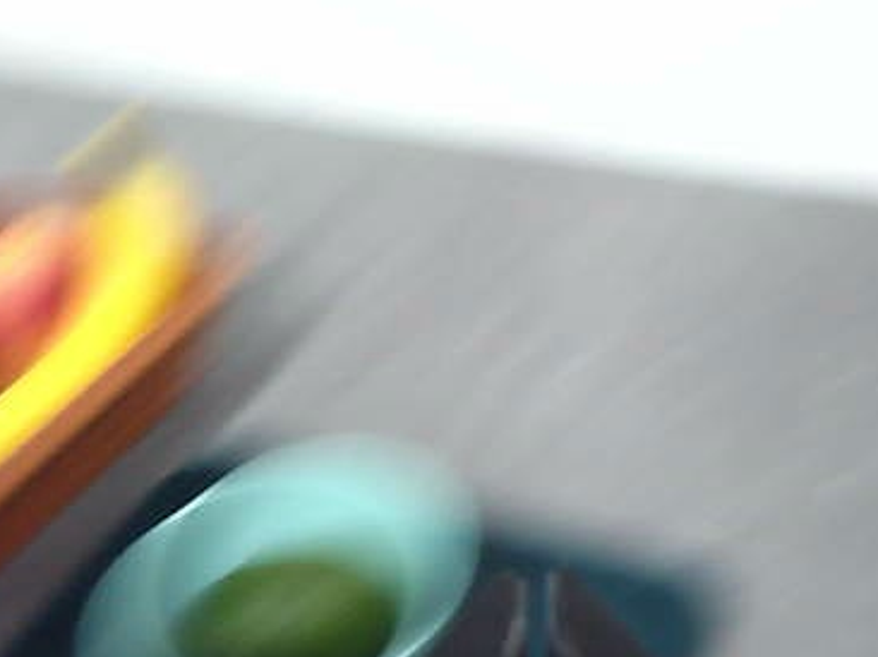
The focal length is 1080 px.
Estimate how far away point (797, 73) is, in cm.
68.0
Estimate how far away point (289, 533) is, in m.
0.432
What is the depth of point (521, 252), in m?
0.671
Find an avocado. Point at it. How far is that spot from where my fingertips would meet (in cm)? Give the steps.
Where the fingertips would meet: at (538, 608), depth ~ 12.3 cm
Avocado: at (289, 622), depth ~ 38.9 cm
Ahead = object depth - fingertip depth = 38.9 - 12.3 = 26.6 cm
Right of the fingertips ~ -8.8 cm
Down from the fingertips ~ 6.9 cm
Total distance = sqrt(ahead**2 + right**2 + down**2) = sqrt(26.6**2 + (-8.8)**2 + 6.9**2) = 28.9 cm
